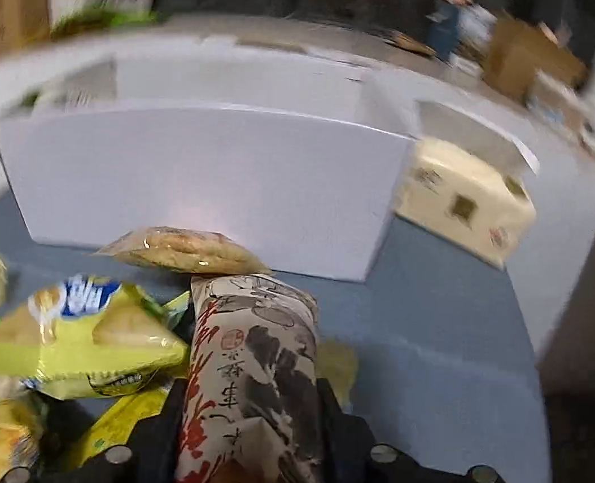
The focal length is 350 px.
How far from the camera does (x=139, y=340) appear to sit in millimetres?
124

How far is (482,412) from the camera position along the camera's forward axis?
0.195 meters

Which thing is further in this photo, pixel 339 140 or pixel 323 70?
pixel 323 70

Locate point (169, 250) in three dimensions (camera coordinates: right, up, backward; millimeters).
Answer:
(-69, -4, -179)

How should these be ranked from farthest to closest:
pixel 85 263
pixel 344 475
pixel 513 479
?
1. pixel 85 263
2. pixel 513 479
3. pixel 344 475

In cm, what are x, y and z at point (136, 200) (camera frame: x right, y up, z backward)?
(-10.9, 3.1, -22.0)

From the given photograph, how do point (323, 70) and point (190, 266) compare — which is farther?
point (323, 70)

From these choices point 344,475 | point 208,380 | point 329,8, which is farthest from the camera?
point 329,8

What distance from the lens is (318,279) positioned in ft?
0.853

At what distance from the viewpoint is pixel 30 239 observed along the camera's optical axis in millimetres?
245

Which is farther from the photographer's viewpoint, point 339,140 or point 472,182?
point 472,182

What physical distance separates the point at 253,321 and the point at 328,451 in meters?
0.054

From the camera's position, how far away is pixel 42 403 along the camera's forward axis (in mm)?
120

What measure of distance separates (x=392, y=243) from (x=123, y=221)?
226 millimetres

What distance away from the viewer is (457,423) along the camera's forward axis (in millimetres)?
186

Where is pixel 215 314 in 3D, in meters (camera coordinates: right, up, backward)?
(-0.031, -0.027, -0.126)

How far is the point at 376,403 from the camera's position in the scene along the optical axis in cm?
19.0

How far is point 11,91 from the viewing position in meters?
0.424

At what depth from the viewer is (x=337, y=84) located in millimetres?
357

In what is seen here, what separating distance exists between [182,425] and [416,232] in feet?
0.971

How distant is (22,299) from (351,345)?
24.4cm

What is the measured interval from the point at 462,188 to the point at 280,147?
191 mm

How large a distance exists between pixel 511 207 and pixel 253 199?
237mm
